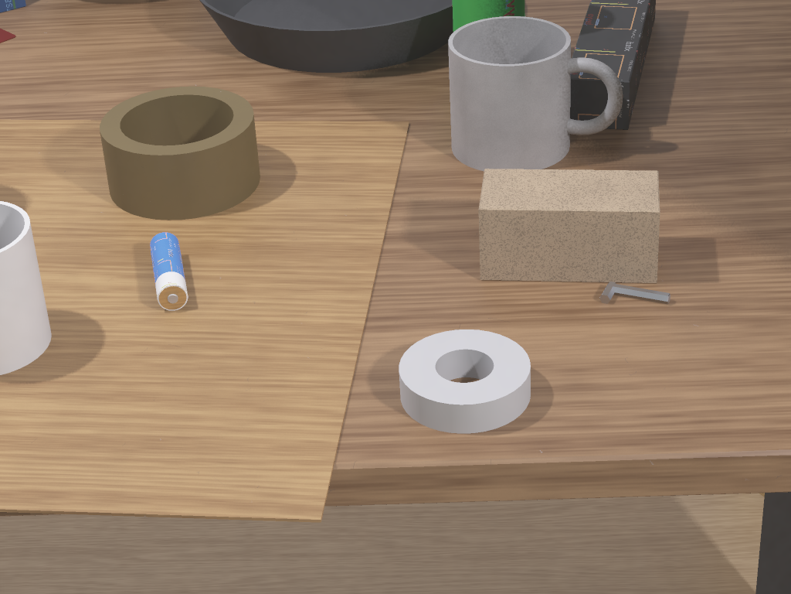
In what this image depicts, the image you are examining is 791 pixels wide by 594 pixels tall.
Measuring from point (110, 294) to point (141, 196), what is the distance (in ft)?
0.314

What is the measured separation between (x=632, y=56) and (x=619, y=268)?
0.810 feet

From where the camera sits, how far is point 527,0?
1.386m

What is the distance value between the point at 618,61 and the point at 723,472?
40.9cm

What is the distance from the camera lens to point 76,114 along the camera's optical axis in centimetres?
124.3

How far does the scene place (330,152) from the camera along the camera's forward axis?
116.7 cm

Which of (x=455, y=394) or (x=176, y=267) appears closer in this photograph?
(x=455, y=394)

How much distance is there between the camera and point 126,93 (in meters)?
1.271

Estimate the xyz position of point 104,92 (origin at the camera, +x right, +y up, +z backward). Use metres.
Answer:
(-0.222, 0.156, -1.274)

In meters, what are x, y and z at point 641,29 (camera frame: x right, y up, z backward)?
(0.182, 0.197, -1.231)

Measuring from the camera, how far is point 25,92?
1.281m

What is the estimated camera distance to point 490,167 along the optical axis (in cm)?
113.3

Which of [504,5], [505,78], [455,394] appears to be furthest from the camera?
[504,5]

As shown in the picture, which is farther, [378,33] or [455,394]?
[378,33]

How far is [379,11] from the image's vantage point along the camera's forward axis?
4.496 ft

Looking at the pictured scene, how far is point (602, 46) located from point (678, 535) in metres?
1.064

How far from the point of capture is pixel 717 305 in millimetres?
982
